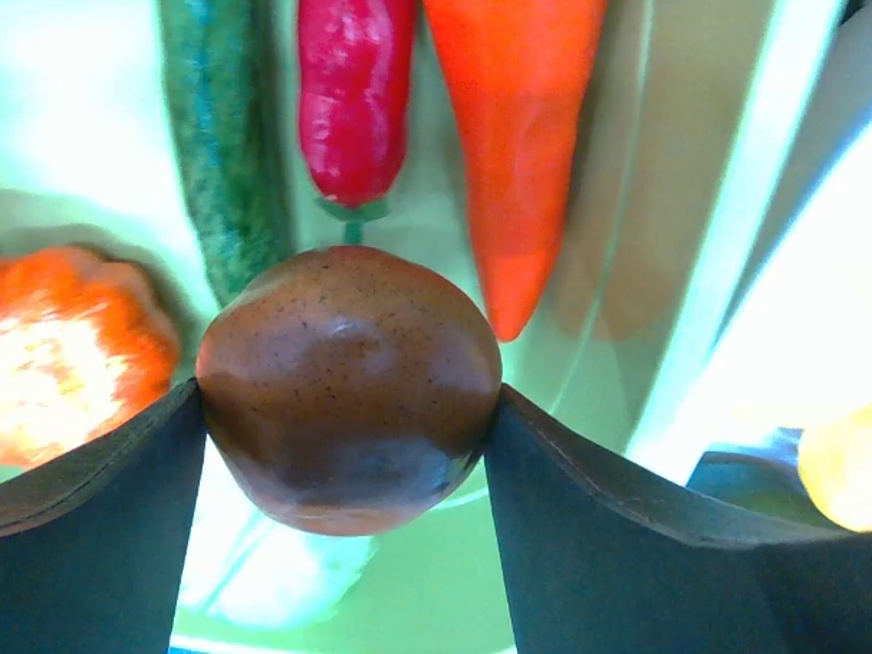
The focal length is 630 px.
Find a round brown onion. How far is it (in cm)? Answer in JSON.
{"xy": [346, 352], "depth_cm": 11.3}
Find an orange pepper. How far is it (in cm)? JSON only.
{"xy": [512, 108], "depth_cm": 14.6}
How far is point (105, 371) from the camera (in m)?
0.201
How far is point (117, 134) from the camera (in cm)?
20.1
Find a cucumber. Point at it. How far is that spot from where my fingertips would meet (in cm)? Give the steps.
Where the fingertips would meet: at (345, 395), depth ≈ 14.9 cm
Cucumber: at (224, 122), depth ≈ 16.4 cm
Forward = object depth − fingertip depth = 16.4 − 14.9 = 1.5 cm
Right of the fingertips ≈ -3.2 cm
Down from the fingertips ≈ -7.0 cm
Total distance = √(forward² + right² + down²) = √(1.5² + (-3.2)² + (-7.0)²) = 7.8 cm
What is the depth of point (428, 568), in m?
0.259
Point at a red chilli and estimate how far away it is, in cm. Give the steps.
Position in the image: (354, 65)
Opposite edges: (300, 86), (410, 86)
Apparent size = 410 − 300 = 110 px
Real size ≈ 2.7 cm
Distance = focal length × real size / apparent size = 630 × 2.7 / 110 = 15.5 cm
